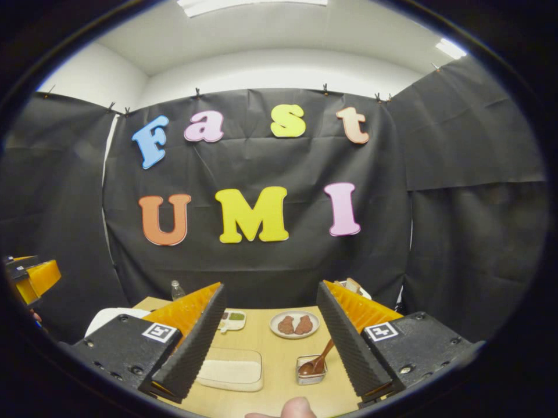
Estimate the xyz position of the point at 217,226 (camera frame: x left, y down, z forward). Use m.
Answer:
(0.314, 0.103, 0.922)

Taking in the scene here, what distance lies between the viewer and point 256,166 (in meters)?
0.959

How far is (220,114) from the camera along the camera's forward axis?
97.1 cm

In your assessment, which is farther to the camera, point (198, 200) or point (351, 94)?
point (351, 94)

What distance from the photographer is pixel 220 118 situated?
96.8cm

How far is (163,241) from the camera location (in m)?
0.867

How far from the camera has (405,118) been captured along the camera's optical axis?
3.031ft

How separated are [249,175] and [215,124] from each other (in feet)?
1.400

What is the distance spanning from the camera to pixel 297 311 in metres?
0.704

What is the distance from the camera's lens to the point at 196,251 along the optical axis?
0.894 m

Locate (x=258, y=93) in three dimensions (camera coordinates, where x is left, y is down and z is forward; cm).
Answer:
(12.2, -86.6, 101.5)

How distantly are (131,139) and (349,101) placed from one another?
1498 mm

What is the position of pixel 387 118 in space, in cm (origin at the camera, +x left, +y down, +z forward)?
(-80.9, -75.7, 105.1)

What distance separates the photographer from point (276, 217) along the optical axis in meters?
0.939

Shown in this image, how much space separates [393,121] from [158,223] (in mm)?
1725

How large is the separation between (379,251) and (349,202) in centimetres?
36.7

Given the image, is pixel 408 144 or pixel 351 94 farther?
pixel 351 94

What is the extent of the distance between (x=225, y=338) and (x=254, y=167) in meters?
0.913

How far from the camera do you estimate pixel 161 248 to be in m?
0.863

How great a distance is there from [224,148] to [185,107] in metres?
0.488
